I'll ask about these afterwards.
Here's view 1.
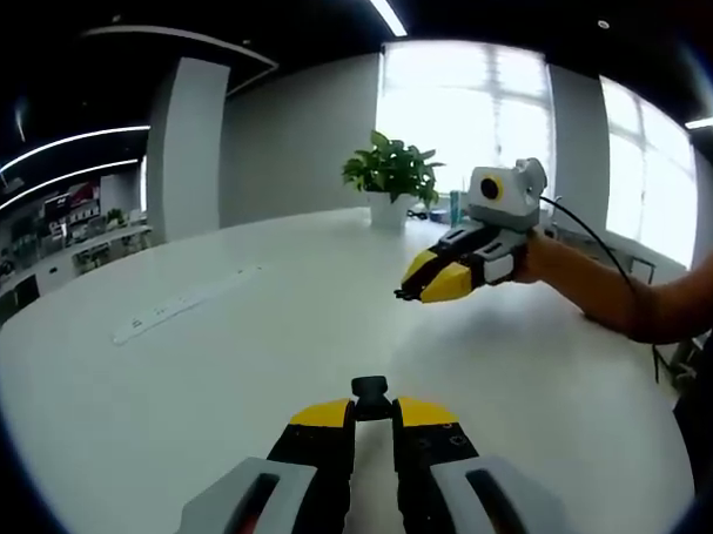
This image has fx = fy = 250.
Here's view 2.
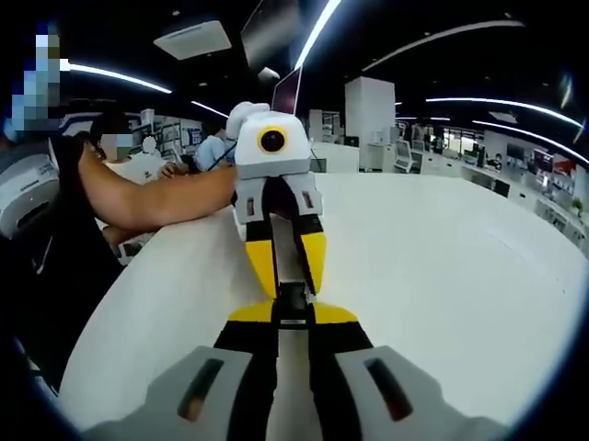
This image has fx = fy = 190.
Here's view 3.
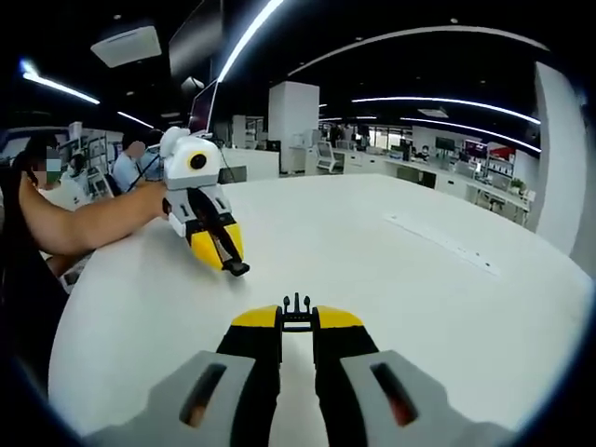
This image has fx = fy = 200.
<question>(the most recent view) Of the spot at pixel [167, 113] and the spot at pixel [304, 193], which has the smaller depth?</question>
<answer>The spot at pixel [304, 193] is the nearer one.</answer>
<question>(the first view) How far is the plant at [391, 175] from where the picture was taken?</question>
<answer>I'd estimate 2.5 feet.</answer>
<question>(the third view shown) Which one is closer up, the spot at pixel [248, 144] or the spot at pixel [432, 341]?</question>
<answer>Pretty sure it's the spot at pixel [432, 341].</answer>
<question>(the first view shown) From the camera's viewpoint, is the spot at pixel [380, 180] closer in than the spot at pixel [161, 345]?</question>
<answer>No</answer>
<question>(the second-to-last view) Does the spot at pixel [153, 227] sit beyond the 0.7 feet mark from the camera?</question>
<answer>Yes</answer>
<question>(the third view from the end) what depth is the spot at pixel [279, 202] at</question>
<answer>About 9.6 feet from the camera.</answer>
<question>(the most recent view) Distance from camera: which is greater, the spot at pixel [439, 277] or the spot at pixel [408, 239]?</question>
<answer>That's the spot at pixel [408, 239].</answer>
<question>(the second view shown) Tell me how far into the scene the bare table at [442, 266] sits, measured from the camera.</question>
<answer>Close to 0.6 feet.</answer>
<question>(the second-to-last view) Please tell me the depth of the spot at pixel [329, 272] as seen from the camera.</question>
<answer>That's 0.6 feet.</answer>
